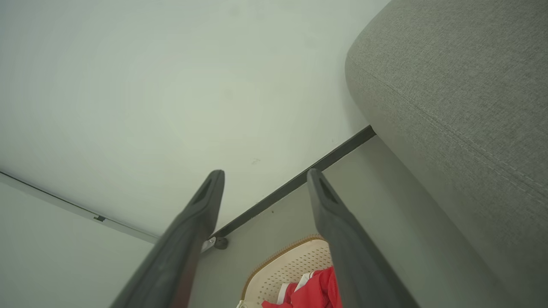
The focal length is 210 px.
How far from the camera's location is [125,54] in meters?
0.479

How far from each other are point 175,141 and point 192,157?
0.073 metres

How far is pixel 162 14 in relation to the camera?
1.422 feet

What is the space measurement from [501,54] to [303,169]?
59.5 cm

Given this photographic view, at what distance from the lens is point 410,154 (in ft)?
1.014

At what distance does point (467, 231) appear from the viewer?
10.07 inches

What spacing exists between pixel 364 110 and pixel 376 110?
7.3 centimetres

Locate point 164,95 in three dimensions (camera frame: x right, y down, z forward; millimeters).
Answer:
(-294, -201, 552)

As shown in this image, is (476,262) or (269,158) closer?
(476,262)

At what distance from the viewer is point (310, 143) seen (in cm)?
68.5

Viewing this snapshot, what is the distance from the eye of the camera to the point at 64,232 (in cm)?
72.0

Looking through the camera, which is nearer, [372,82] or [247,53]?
[372,82]

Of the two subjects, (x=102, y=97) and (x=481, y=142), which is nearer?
(x=481, y=142)

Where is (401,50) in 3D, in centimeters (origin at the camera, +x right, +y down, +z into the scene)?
(17.7, -16.9, 28.9)

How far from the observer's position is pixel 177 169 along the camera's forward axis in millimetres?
721

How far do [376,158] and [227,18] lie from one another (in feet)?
1.755

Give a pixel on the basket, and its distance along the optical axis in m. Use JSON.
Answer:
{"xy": [291, 265], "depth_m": 0.543}

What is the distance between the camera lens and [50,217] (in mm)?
714
